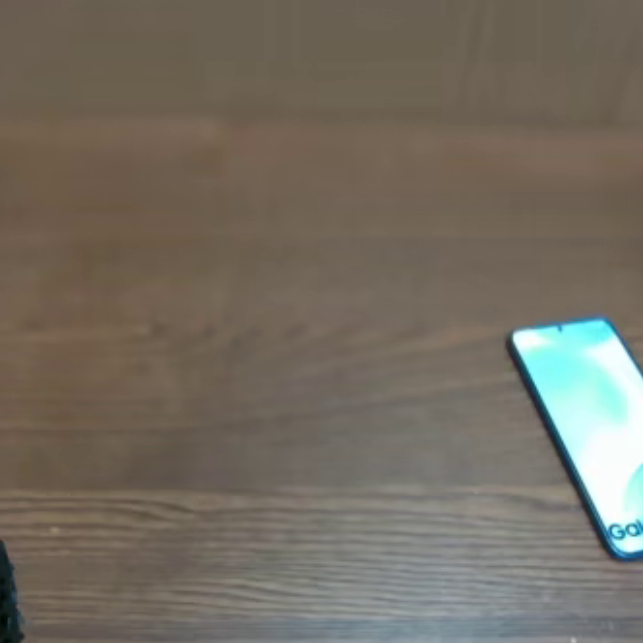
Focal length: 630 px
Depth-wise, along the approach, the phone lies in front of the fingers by 21 cm.
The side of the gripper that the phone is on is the right.
